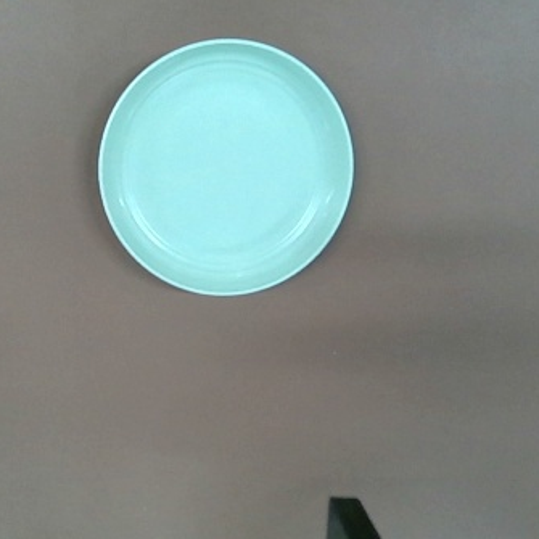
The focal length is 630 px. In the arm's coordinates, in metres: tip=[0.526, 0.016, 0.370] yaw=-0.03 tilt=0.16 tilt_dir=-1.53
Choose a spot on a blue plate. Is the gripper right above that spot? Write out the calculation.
Blue plate: at (227, 161)
Where the gripper would land: (167, 235)
Gap right in the picture ~ 0.049 m
Gap up in the picture ~ 0.060 m
Picture right, in the arm's axes = (cos(yaw), sin(yaw)) = (cos(-0.03), sin(-0.03)) = (1.000, -0.030)
Picture up, in the arm's axes = (-sin(yaw), cos(yaw)) = (0.030, 1.000)
Move = gap right * picture right + gap up * picture up = 0.049 * (1.000, -0.030) + 0.060 * (0.030, 1.000) = (0.051, 0.059) m
Target = tip + move = (0.526, 0.016) + (0.051, 0.059) = (0.577, 0.075) m
Distance to move = sqrt(0.051**2 + 0.059**2) = 0.078 m
Lined up (within 0.02 m)? 0.078 >= 0.02, so no
